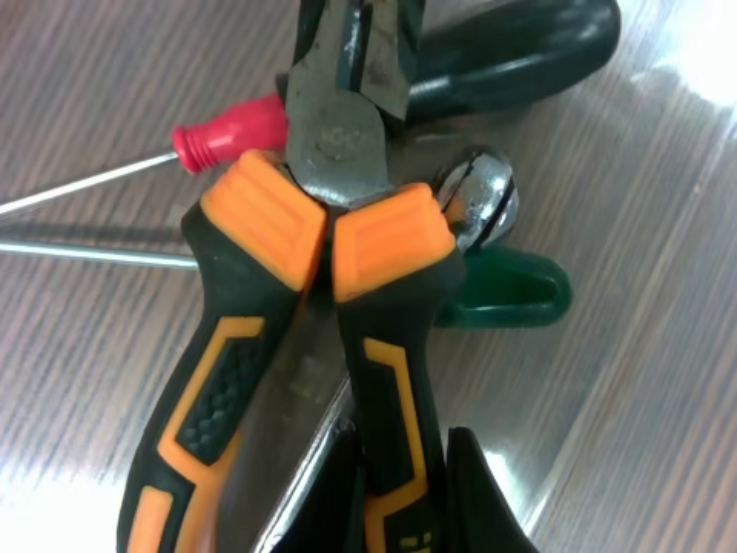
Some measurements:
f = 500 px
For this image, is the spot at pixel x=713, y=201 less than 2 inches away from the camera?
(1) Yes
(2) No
(2)
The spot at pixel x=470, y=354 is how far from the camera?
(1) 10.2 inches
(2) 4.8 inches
(2)
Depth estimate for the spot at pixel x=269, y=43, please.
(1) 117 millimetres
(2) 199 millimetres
(1)
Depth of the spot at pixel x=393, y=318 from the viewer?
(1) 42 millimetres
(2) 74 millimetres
(2)
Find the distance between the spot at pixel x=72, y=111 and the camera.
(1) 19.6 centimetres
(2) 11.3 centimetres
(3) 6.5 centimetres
(2)
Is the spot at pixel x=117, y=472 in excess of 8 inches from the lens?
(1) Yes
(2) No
(2)
